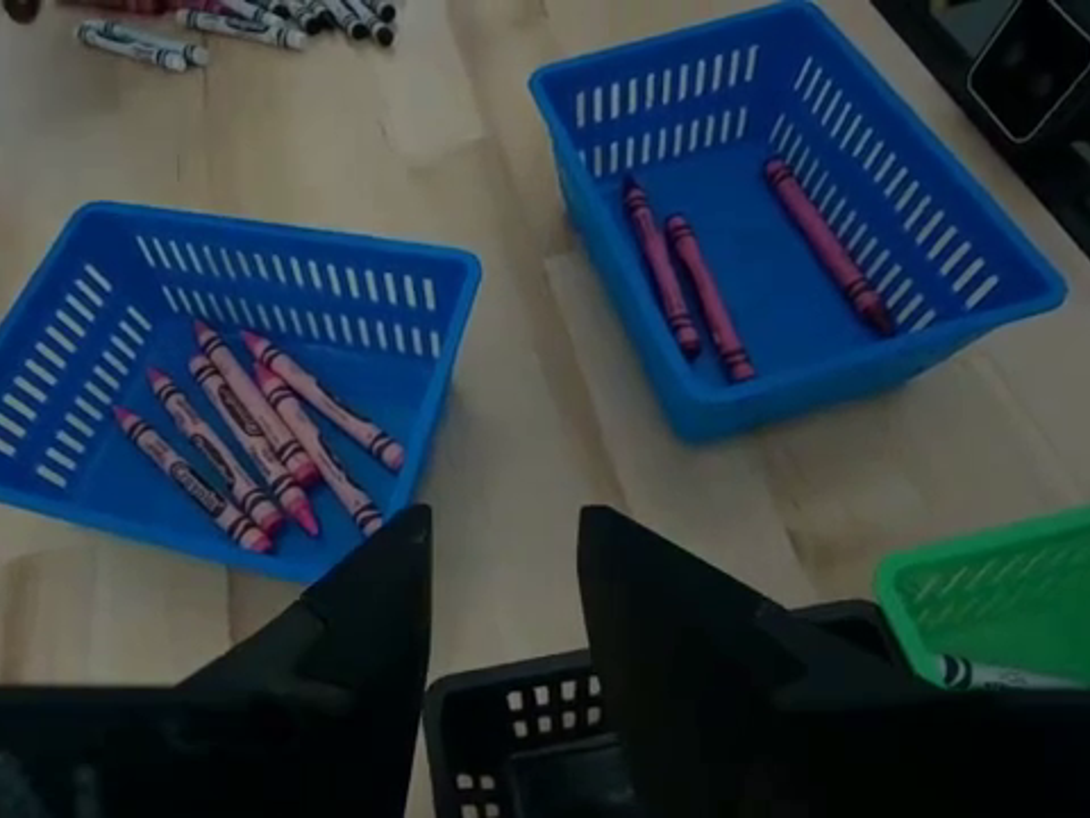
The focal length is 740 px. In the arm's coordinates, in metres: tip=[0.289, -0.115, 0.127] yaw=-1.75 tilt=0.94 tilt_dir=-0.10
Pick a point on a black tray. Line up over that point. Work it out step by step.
Black tray: at (548, 728)
Going straight down, the gripper lands at: (529, 679)
Offset right in the picture ≈ 0.004 m
Offset up in the picture ≈ -0.005 m
Picture right, in the arm's axes = (cos(yaw), sin(yaw)) = (cos(-1.75), sin(-1.75)) = (-0.178, -0.984)
Picture up, in the arm's axes = (-sin(yaw), cos(yaw)) = (0.984, -0.178)
Move = offset right * picture right + offset up * picture up = 0.004 * (-0.178, -0.984) + (-0.005) * (0.984, -0.178) = (-0.006, -0.003) m
Target = tip + move = (0.289, -0.115) + (-0.006, -0.003) = (0.283, -0.118) m
Distance to move = sqrt((-0.006)^2 + (-0.003)^2) = 0.007 m
Lined up already (within 0.02 m)? 0.007 < 0.02, so yes
